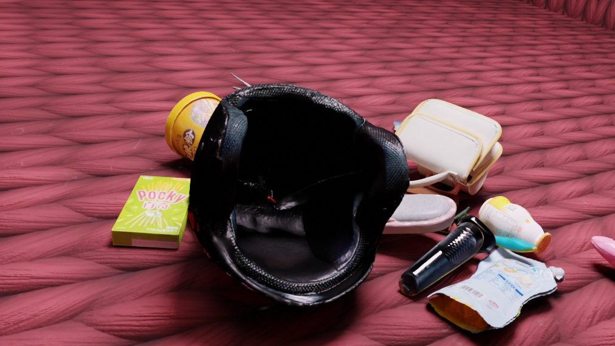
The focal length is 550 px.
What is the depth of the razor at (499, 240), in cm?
80.6
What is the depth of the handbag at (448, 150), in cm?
91.5
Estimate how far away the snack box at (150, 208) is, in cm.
78.8
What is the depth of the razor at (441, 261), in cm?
75.3
